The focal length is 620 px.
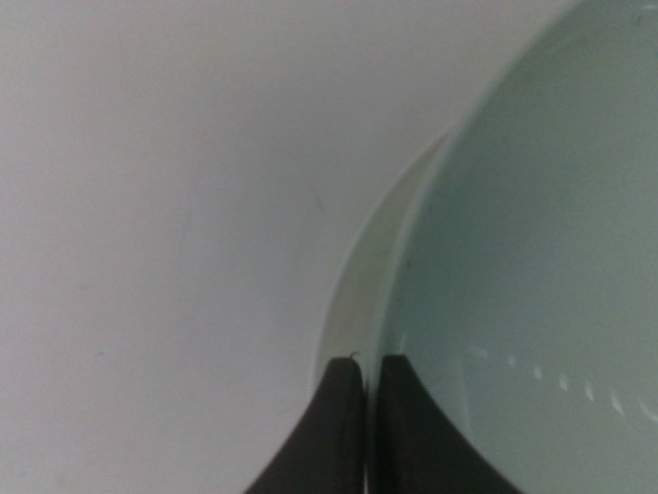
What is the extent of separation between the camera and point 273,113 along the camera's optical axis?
173 mm

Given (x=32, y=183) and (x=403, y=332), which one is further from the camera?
(x=32, y=183)

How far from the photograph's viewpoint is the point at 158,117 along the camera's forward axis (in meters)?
0.168

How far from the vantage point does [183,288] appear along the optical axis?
17.1cm

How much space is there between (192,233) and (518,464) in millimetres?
103

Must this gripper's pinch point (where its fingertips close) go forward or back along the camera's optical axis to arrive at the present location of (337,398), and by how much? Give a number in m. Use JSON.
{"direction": "back", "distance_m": 0.021}

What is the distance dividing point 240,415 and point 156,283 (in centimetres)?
4.4

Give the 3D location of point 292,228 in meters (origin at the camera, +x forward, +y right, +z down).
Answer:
(0.175, -0.010, -0.005)

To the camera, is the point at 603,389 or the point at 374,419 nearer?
the point at 374,419

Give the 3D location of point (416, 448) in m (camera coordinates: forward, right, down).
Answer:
(0.083, 0.012, 0.027)

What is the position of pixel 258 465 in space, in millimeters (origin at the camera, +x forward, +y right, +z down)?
(179, -20, 63)

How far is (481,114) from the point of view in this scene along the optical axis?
0.479 feet

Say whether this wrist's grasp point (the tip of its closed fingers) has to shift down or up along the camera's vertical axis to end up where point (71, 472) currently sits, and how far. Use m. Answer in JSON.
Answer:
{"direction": "down", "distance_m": 0.031}

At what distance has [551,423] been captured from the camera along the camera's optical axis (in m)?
0.150

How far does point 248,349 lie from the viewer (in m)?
0.176

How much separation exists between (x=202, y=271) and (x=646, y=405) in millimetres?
122

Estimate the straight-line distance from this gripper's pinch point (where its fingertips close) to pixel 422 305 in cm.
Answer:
3.1

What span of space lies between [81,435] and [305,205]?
0.086 m

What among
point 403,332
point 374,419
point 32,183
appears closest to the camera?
point 374,419

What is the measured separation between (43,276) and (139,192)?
33mm

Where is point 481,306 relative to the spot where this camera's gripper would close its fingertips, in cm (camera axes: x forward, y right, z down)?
(2.6, 2.7, -1.5)

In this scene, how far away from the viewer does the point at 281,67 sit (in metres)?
0.172

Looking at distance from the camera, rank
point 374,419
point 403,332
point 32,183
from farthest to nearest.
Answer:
1. point 32,183
2. point 403,332
3. point 374,419

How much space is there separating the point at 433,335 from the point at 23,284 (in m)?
0.106

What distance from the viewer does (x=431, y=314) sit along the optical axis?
0.468ft

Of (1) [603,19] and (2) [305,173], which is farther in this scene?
(2) [305,173]

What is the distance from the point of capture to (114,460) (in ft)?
0.562
